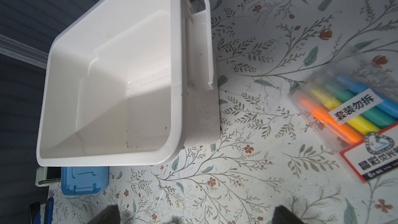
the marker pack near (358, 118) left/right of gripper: right
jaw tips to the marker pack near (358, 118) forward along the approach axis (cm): 11.6
